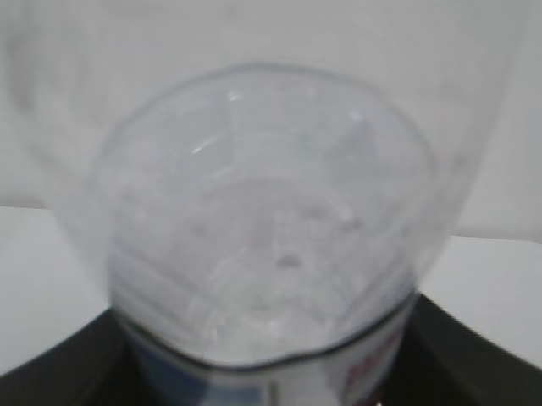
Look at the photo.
**Question:** What's the range from the camera to pixel (41,271)?
**Answer:** 0.408 metres

**Question:** From the camera, how far is pixel (97,292)?
**Answer:** 0.383 metres

**Question:** Please report the distance between the lens and pixel (14,282).
**Answer:** 0.393 metres

**Question:** Distance of pixel (511,113) from the lens?
**Answer:** 0.377 metres

**Question:** Which is farther from the spot the photo was taken from, pixel (30,205) or pixel (429,292)?
**Answer:** pixel (30,205)

**Question:** i need the depth for pixel (72,260)
**Answer:** 0.421 metres

**Question:** How far is pixel (429,292) to pixel (30,205)?
**Answer:** 0.450 metres

